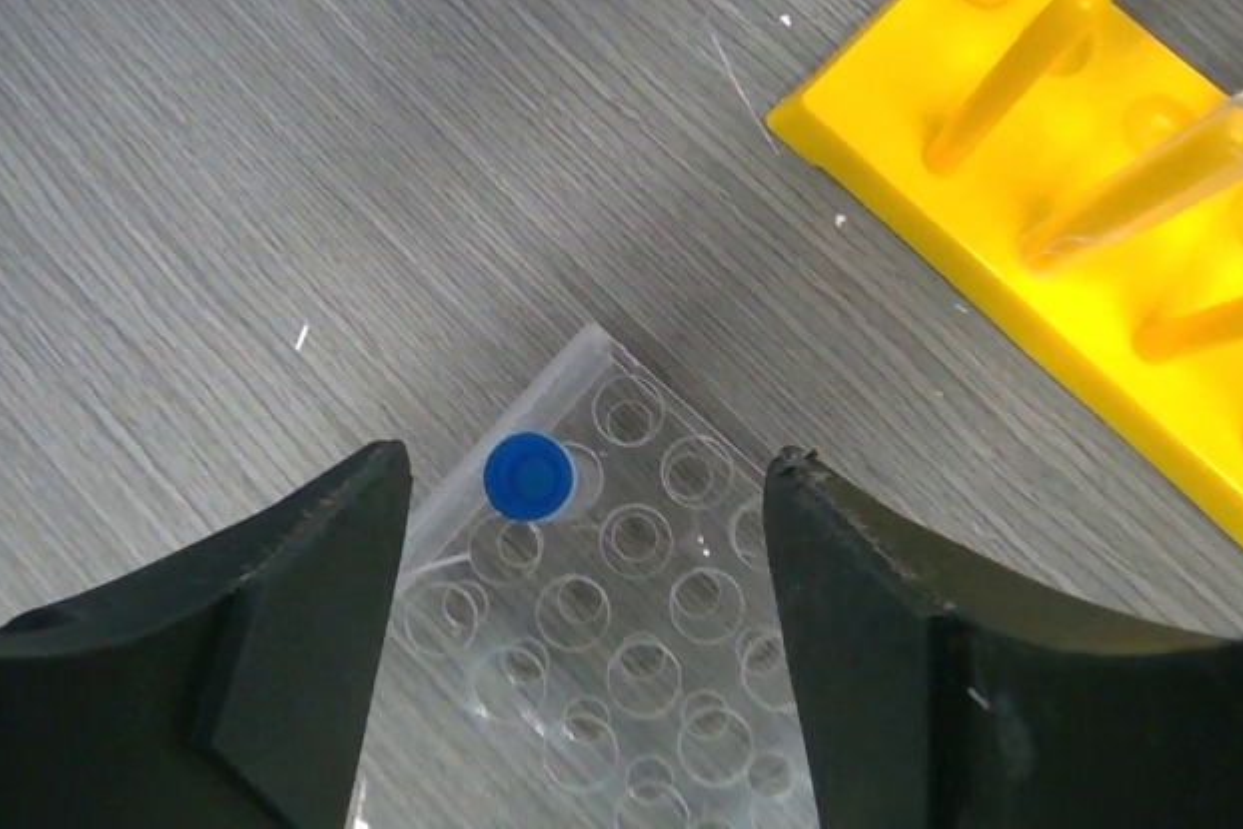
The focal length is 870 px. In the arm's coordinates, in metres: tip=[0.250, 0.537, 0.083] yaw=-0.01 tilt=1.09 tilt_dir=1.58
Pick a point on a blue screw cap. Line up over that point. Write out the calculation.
Blue screw cap: pixel (528, 468)
Going straight down, the gripper lands at: (579, 464)
Gap right in the picture ~ -0.006 m
Gap up in the picture ~ -0.003 m
Picture right, in the arm's axes = (cos(yaw), sin(yaw)) = (cos(-0.01), sin(-0.01)) = (1.000, -0.010)
Picture up, in the arm's axes = (-sin(yaw), cos(yaw)) = (0.010, 1.000)
Move = gap right * picture right + gap up * picture up = -0.006 * (1.000, -0.010) + (-0.003) * (0.010, 1.000) = (-0.006, -0.003) m
New position = tip + move = (0.250, 0.537) + (-0.006, -0.003) = (0.244, 0.534) m
Distance to move = sqrt((-0.006)**2 + (-0.003)**2) = 0.007 m
Lined up before moving (within 0.02 m)? 0.007 < 0.02, so yes
